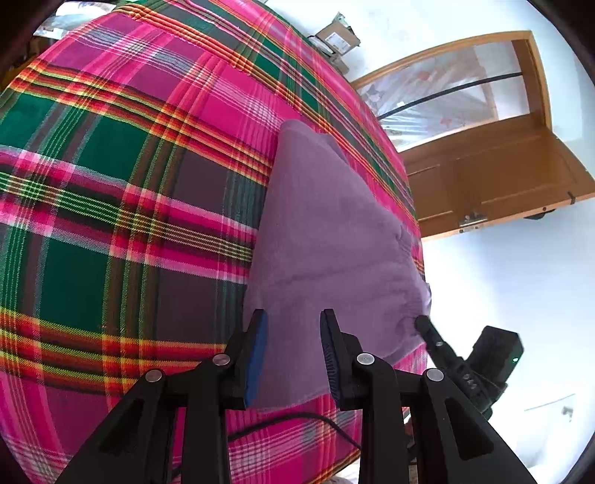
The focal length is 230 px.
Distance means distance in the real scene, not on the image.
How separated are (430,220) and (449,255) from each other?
1.064ft

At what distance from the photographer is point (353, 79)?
111.2cm

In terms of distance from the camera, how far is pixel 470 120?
1.283 m

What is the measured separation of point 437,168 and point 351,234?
1699mm

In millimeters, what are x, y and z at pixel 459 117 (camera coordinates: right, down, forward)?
(1396, -1168, 1310)

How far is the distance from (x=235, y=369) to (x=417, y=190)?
5.574 feet

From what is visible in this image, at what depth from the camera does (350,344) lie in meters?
0.090

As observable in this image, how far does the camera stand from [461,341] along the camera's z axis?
3.460ft

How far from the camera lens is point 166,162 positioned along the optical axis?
0.350 ft

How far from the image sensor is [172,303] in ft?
0.325

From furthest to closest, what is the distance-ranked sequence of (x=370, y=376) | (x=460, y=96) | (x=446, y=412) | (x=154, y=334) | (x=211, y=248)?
(x=460, y=96) > (x=211, y=248) > (x=154, y=334) > (x=370, y=376) > (x=446, y=412)

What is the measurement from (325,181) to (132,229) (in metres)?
0.143

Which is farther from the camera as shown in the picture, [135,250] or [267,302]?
[267,302]

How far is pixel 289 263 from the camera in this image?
0.146m

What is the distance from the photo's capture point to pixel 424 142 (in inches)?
65.97

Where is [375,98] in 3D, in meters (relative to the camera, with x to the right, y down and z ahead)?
(0.636, -1.248, 1.434)

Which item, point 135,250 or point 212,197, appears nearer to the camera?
point 135,250
